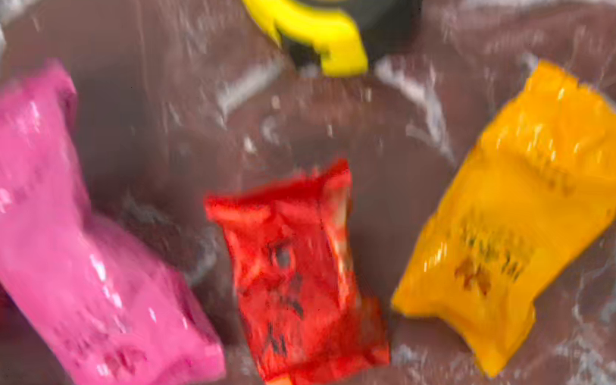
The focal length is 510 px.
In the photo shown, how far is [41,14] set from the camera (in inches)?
11.59

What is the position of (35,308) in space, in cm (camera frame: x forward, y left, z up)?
(21.9, 9.7, -4.2)

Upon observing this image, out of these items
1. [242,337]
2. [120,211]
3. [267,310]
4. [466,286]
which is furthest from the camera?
[120,211]

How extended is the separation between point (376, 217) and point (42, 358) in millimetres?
154

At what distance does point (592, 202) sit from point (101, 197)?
21.3 cm

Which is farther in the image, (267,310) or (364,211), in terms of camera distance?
(364,211)

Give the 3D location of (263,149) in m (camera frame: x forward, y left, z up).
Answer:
(0.253, 0.017, 0.017)

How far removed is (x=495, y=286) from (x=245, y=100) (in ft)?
0.47

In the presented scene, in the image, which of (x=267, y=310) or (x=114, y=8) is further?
(x=114, y=8)

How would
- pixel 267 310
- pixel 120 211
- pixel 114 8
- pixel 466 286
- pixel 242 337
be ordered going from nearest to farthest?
pixel 466 286 → pixel 267 310 → pixel 242 337 → pixel 120 211 → pixel 114 8

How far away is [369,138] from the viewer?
244 mm

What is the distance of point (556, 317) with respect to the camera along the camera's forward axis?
0.20 metres

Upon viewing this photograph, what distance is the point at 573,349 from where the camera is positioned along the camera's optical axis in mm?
197

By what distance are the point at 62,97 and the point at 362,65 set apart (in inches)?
4.48

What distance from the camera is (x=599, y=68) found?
0.750 feet

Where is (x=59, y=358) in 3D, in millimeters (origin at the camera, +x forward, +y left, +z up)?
(223, 92, -62)

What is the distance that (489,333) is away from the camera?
0.597ft

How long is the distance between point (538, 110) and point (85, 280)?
181 mm

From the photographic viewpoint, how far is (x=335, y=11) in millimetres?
223

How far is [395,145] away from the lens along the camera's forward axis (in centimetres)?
24.1

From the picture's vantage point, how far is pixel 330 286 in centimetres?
19.1

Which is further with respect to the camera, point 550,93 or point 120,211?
point 120,211

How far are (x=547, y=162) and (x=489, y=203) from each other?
0.03 m
